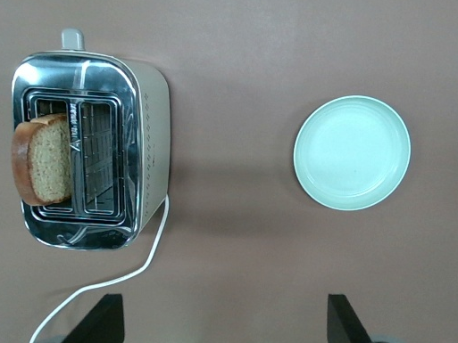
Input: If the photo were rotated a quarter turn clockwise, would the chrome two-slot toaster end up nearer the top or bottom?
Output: Top
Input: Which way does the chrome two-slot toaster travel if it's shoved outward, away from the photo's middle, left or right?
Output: Left
